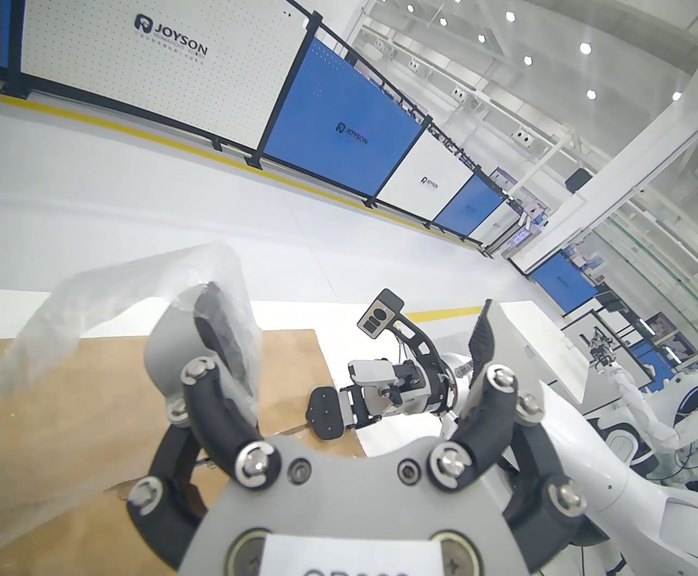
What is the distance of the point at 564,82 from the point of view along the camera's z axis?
466.4 cm

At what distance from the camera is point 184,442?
75 millimetres

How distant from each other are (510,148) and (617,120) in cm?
187.2

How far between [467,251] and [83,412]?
16.205 ft

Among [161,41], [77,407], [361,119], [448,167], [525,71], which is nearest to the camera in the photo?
[77,407]

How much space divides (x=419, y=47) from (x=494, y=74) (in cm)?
179.4

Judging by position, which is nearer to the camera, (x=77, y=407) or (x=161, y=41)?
(x=77, y=407)

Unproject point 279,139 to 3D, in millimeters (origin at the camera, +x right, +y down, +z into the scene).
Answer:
(-636, -1259, 2168)

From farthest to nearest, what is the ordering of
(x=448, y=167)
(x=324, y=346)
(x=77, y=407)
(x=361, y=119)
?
(x=448, y=167), (x=361, y=119), (x=324, y=346), (x=77, y=407)

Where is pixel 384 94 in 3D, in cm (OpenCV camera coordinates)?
(25.8, -170.6, 222.9)

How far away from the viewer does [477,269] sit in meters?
4.14

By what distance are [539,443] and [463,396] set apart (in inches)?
10.21

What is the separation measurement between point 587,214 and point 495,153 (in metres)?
2.20

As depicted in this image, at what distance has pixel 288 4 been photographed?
4.936 feet

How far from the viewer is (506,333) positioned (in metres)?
0.10

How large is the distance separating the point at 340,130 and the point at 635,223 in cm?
653.1

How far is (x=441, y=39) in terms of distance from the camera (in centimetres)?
547.0

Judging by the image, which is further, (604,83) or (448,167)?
(604,83)

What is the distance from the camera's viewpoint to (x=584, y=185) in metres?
4.65

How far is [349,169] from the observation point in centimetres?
269.7

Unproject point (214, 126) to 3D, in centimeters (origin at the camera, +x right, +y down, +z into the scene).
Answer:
(-104.2, -119.7, 186.4)

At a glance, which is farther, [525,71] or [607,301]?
[525,71]

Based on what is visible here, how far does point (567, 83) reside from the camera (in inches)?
181.01
